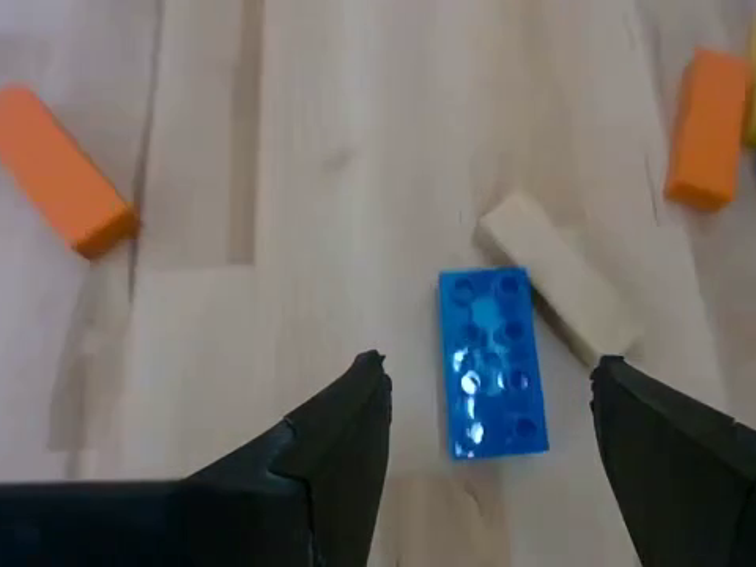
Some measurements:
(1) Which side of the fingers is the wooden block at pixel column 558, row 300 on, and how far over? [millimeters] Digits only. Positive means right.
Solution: 31
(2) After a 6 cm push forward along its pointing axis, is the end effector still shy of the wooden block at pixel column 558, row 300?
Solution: yes
